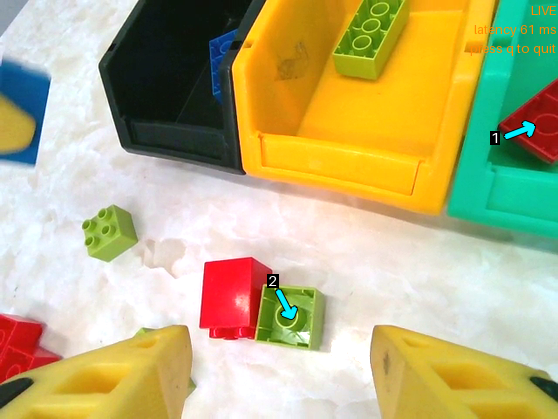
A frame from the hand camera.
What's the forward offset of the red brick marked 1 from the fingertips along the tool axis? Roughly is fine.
108 mm

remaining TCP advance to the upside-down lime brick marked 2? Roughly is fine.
80 mm

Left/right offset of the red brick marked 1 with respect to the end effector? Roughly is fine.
Right 131 mm

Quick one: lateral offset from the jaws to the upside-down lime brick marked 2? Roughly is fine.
Right 7 mm

